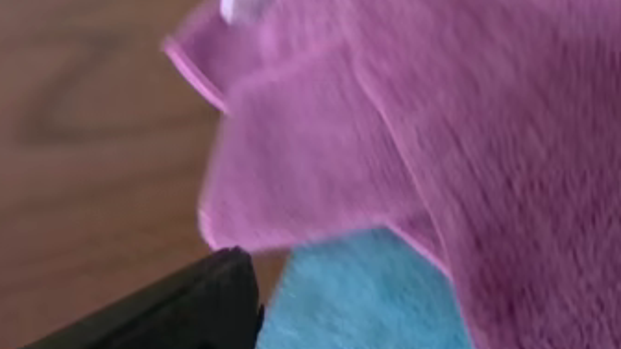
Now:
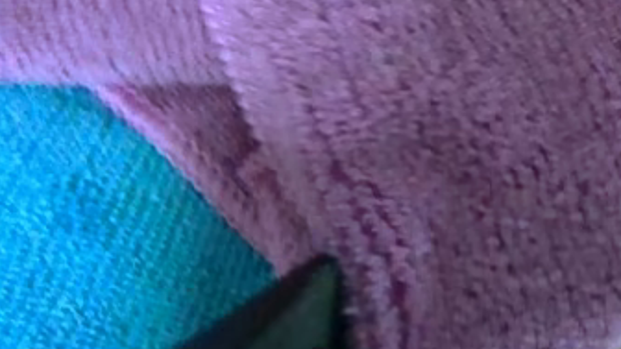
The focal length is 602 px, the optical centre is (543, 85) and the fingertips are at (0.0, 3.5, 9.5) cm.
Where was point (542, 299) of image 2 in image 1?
[613, 305]
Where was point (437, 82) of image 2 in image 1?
[525, 173]
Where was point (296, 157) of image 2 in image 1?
[459, 242]
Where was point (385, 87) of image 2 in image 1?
[498, 185]
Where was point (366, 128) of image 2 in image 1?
[491, 215]
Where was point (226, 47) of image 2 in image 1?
[417, 180]
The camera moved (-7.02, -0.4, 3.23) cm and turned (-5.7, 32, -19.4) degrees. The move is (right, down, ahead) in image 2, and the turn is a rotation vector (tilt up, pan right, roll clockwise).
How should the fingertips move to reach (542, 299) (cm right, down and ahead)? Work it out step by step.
Same point in image 1: (613, 305)
Lens distortion: small
Corrected for the turn = (613, 305) rotated by (5.7, -32, 19.4) degrees = (188, 213)
Parallax in x = 188 - 542 = -354 px
Pixels from centre = 188 - 543 = -355 px
Depth = (focal length * move right - pixels from centre * move ahead) / parallax = (602 * (-7.02) - (-355) * 3.23) / (-354) = (-4226.04 - (-1146.65)) / (-354) = -3079.39 / (-354) = 8.7 cm
Right of the camera = (x - centre x) * depth / focal length = (542 - 543) * 8.7 / 602 = 0.0 cm
Down from the camera = (y - centre y) * depth / focal length = (299 - 85) * 8.7 / 602 = 3.1 cm
Offset = (right, down, depth) - fingertips = (0.0, 3.1, 8.7) - (0.0, 3.5, 9.5) = (0.0, -0.4, -0.8) cm
Is that point where the fingertips would close? yes
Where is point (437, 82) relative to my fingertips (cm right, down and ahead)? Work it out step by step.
Same point in image 1: (525, 173)
Lens distortion: small
Corrected for the turn = (525, 173) rotated by (5.7, -32, 19.4) degrees = (125, 45)
Parallax in x = 125 - 437 = -312 px
Pixels from centre = 125 - 543 = -418 px
Depth = (focal length * move right - pixels from centre * move ahead) / parallax = (602 * (-7.02) - (-418) * 3.23) / (-312) = (-4226.04 - (-1350.14)) / (-312) = -2875.9 / (-312) = 9.2 cm
Right of the camera = (x - centre x) * depth / focal length = (437 - 543) * 9.2 / 602 = -1.6 cm
Down from the camera = (y - centre y) * depth / focal length = (82 - 85) * 9.2 / 602 = 0.0 cm
Offset = (right, down, depth) - fingertips = (-1.6, 0.0, 9.2) - (0.0, 3.5, 9.5) = (-1.6, -3.5, -0.3) cm
Is that point where the fingertips would close? no
